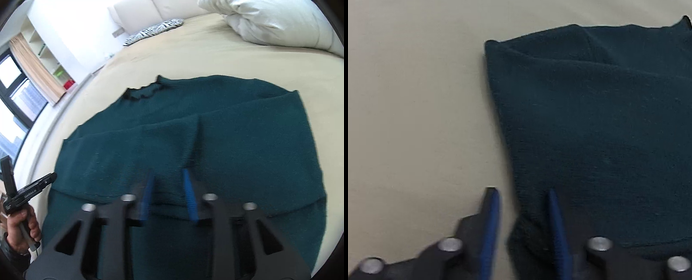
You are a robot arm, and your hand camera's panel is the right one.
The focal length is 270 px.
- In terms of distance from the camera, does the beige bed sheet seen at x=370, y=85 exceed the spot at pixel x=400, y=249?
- Yes
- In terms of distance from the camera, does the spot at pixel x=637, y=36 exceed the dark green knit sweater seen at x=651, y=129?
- Yes
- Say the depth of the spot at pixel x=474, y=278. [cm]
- 7.0 cm
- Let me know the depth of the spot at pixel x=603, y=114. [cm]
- 15.1 cm
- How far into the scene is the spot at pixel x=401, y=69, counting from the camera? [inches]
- 6.8 in
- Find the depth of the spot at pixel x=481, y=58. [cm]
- 18.3 cm
